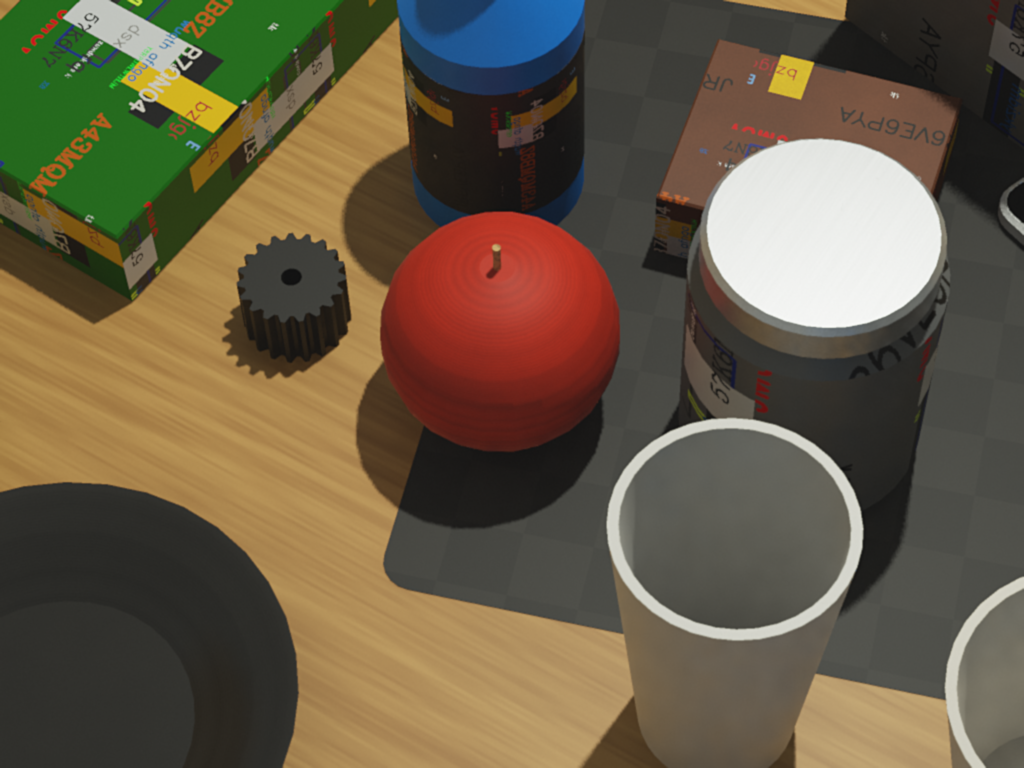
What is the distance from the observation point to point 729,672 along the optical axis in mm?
689

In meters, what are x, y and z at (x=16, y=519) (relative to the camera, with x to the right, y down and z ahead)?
(-0.153, 0.042, 0.803)

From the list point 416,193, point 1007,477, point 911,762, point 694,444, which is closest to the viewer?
point 694,444

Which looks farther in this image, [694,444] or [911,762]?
[911,762]

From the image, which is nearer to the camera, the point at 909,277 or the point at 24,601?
the point at 909,277

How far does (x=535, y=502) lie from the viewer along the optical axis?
822mm

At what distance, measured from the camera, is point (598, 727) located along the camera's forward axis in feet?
2.556

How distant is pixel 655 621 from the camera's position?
678 mm

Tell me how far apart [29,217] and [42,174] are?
0.071 feet

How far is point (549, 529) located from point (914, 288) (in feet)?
0.493

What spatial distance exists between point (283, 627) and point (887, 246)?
0.211 metres

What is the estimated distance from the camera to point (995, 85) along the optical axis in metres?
0.884

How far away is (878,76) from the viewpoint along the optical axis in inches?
35.98

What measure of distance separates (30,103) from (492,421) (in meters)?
0.203

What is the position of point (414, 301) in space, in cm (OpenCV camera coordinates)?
(-3.0, -2.5, 79.1)

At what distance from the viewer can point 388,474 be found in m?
0.829

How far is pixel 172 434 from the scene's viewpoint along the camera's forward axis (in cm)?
83.9
